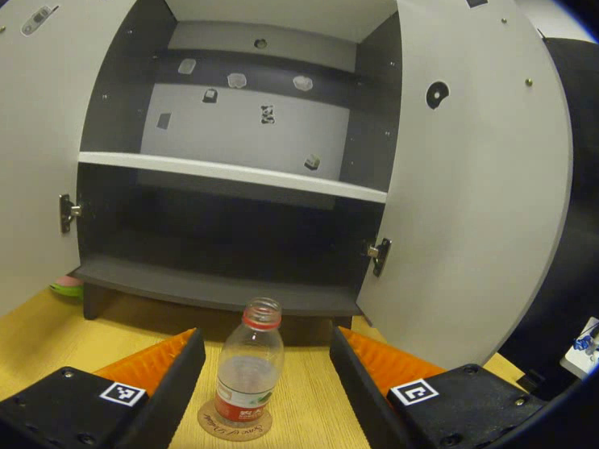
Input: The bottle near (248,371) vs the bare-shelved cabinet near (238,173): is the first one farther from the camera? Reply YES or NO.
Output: NO
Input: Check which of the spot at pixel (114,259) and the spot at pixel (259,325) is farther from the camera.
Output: The spot at pixel (114,259)
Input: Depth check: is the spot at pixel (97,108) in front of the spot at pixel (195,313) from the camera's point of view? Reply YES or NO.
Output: YES
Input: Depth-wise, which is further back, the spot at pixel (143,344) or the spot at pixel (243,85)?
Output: The spot at pixel (243,85)
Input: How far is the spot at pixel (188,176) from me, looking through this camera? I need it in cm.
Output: Approximately 51.9 cm
